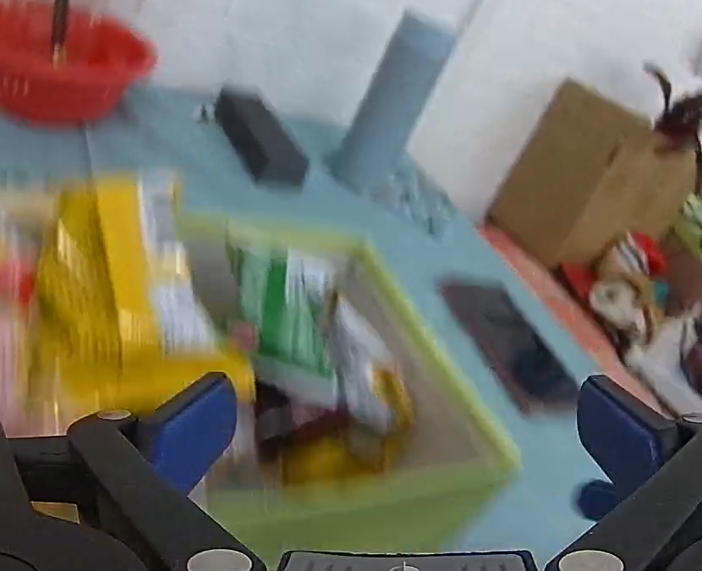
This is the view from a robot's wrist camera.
(1) Camera-to-spot at pixel column 189, row 227 range? (Unit: m)
Solution: 0.303 meters
(2) From the camera's point of view, is the spot at pixel column 573, row 372 or the spot at pixel column 573, row 2 farther away?
Solution: the spot at pixel column 573, row 2
(3) I want to know how far the spot at pixel column 302, row 136 is from the camera. (Unit: m)
Solution: 0.700 meters
(4) How far is the spot at pixel column 77, row 178 located from the spot at pixel column 262, row 365? (Unit: m)
Solution: 0.281 meters
(5) Which is more close to camera, the spot at pixel column 77, row 178 or the spot at pixel column 262, row 365?
Solution: the spot at pixel column 262, row 365
(6) Tell me the distance from the camera to the spot at pixel column 697, row 230. (Unit: m)
Solution: 0.969 meters
(7) The spot at pixel column 573, row 372 and the spot at pixel column 573, row 2: distance? (Unit: m)
Solution: 0.558 meters
